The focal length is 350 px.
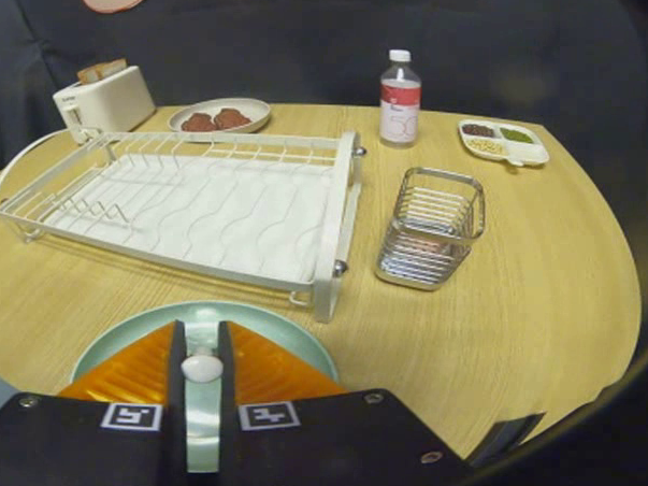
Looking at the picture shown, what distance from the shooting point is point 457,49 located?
58.0cm

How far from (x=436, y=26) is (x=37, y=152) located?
3.194 feet

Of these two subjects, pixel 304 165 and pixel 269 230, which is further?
pixel 304 165

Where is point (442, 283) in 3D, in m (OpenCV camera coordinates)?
(0.111, 0.043, 0.310)

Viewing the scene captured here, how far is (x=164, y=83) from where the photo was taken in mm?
729

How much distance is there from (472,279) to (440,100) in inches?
19.94

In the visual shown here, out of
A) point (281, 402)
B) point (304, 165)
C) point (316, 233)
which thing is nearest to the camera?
point (281, 402)

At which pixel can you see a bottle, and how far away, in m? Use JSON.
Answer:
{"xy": [400, 97], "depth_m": 0.464}

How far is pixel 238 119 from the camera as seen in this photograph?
23.23 inches

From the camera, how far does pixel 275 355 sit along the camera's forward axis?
0.120 metres

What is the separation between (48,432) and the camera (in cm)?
5.1

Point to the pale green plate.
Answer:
(138, 331)

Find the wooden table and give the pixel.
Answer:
(524, 343)

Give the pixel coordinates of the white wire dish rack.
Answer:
[193, 209]

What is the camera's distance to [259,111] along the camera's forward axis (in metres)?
0.626

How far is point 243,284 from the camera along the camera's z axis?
330mm

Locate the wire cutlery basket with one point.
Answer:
[431, 228]

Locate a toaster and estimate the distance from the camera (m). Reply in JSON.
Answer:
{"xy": [103, 100], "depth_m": 0.499}

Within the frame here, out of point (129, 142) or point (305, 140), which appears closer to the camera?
point (305, 140)

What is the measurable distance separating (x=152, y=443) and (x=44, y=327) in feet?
1.081

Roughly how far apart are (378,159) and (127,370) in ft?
1.579

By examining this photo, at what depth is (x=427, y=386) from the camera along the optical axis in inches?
10.11

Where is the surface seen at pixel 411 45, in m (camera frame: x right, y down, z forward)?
(0.215, -0.424, 0.592)
